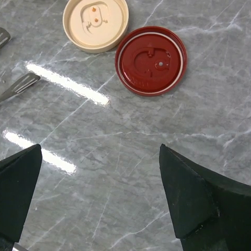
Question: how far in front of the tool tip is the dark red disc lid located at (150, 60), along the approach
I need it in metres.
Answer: around 0.230 m

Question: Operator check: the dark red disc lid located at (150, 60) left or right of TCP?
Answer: right

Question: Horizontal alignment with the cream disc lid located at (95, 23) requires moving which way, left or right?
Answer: left

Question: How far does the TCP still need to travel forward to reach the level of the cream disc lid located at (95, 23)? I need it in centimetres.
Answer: around 29.5 cm

